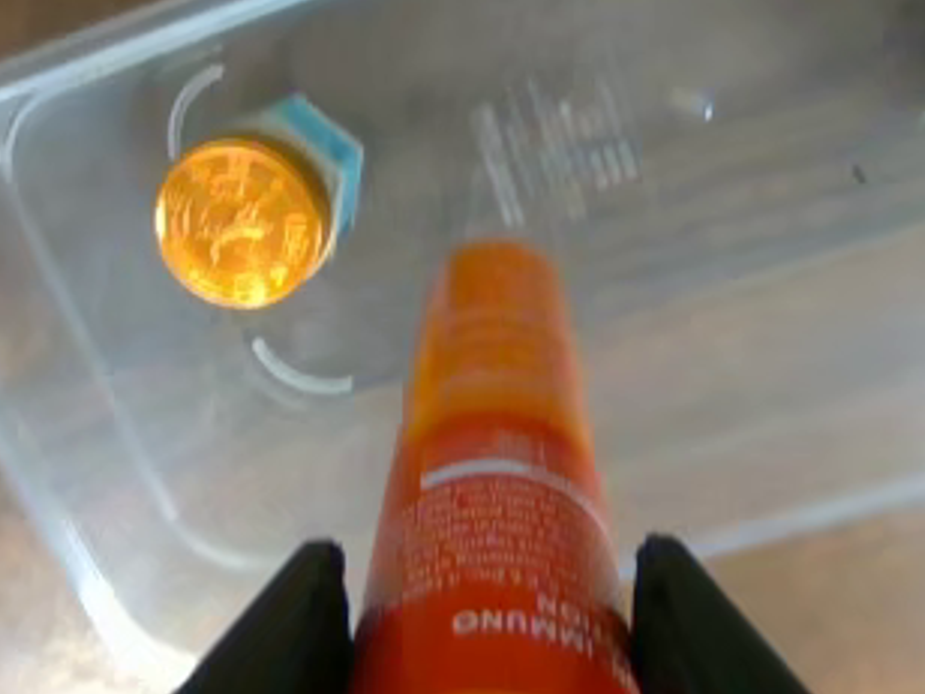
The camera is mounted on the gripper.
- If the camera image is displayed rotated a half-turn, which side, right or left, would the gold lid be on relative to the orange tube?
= right
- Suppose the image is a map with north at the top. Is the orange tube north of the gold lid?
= no
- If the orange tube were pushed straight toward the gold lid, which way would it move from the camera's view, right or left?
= left
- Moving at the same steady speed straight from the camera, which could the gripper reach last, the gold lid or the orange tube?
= the gold lid
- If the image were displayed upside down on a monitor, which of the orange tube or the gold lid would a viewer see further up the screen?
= the orange tube
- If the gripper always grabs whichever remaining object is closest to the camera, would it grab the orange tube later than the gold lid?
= no
